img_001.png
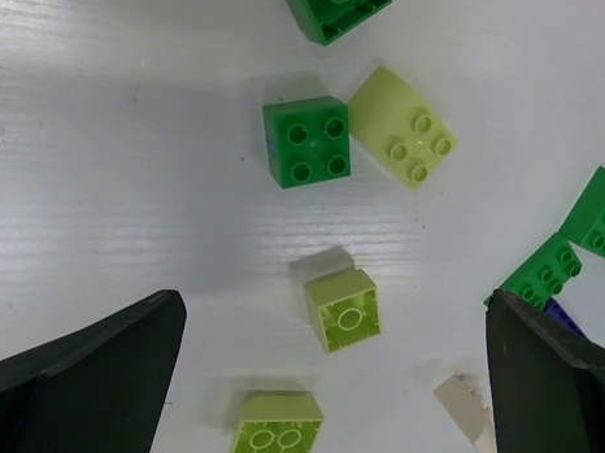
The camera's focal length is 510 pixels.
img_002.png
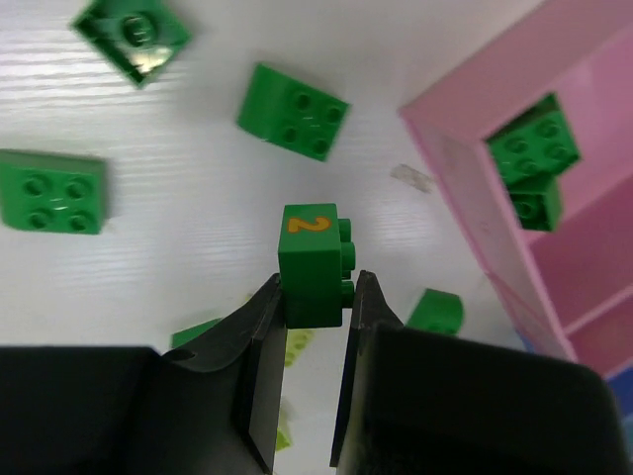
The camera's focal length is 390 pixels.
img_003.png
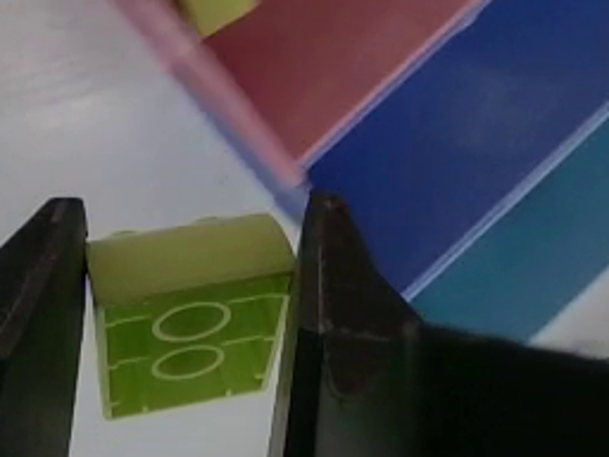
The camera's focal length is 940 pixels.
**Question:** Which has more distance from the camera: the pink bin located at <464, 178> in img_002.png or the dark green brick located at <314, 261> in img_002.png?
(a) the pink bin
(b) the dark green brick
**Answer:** a

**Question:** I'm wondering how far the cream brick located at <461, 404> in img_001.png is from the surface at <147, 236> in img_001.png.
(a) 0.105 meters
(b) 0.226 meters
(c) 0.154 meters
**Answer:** b

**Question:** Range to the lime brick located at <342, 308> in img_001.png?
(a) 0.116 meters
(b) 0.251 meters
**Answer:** b

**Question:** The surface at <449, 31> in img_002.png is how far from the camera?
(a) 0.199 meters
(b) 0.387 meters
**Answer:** a

